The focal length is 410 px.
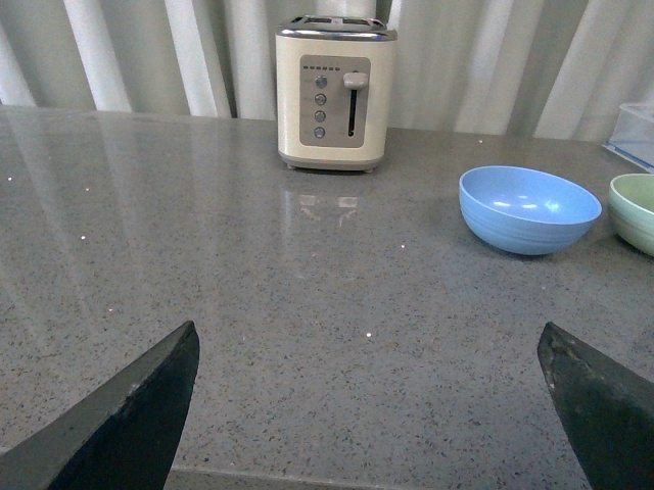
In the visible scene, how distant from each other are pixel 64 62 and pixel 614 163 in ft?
3.33

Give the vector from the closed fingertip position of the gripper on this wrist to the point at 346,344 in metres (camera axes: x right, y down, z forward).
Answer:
(0.006, 0.048, 0.200)

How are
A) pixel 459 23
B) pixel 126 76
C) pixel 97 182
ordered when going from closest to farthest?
pixel 97 182 → pixel 459 23 → pixel 126 76

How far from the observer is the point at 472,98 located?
0.75m

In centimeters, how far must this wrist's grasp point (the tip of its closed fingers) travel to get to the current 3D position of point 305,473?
15.1

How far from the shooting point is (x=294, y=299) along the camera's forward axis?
0.34 m

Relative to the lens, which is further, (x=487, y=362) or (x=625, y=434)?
(x=487, y=362)

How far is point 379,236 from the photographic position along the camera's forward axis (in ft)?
1.45

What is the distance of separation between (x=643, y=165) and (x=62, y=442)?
0.84 metres

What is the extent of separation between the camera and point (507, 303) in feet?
1.15

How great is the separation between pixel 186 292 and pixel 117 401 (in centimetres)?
29.0

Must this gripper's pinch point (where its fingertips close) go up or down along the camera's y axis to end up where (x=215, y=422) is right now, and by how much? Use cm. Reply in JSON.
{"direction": "down", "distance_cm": 8.0}

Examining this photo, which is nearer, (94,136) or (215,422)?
(215,422)

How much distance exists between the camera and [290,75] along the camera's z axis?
1.661 ft

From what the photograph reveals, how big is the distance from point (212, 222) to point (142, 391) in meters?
0.40

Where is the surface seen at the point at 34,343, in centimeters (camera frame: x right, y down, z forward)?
(-21.1, 6.7, 29.1)

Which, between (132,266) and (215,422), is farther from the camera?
(132,266)

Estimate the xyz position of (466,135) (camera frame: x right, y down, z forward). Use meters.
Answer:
(0.267, -0.222, 0.777)

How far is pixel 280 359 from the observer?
0.29 metres

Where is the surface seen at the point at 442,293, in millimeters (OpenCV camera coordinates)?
(103, 37, 360)

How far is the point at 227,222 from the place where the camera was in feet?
1.50

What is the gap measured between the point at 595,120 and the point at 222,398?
831mm

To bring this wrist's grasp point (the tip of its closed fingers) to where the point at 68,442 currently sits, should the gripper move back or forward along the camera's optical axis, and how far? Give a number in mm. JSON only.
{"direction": "back", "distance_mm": 40}

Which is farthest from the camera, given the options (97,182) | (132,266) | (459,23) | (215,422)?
(459,23)

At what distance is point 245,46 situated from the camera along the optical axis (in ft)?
2.36

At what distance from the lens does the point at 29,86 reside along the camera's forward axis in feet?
2.65

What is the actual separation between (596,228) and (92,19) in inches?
33.86
